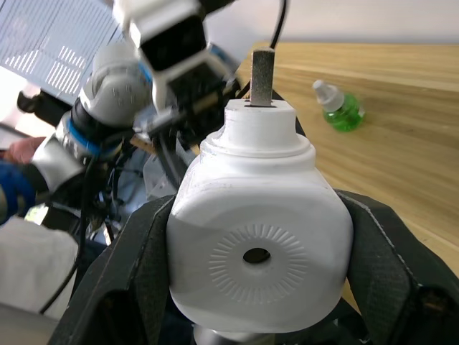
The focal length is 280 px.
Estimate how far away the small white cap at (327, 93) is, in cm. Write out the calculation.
True span ≈ 2.7 cm
Edge pixels: (319, 103), (335, 86)
Apparent span = √((335 − 319)² + (103 − 86)²) = 23 px
Depth = focal length × true span / apparent span = 280 × 2.7 / 23 = 32.9 cm
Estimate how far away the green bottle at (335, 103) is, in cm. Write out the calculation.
True span ≈ 3.7 cm
Edge pixels: (324, 115), (346, 93)
Apparent span = √((346 − 324)² + (115 − 93)²) = 31 px
Depth = focal length × true span / apparent span = 280 × 3.7 / 31 = 33.4 cm
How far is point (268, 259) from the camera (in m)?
0.08
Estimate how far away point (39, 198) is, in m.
0.31
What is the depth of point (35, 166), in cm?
31.1
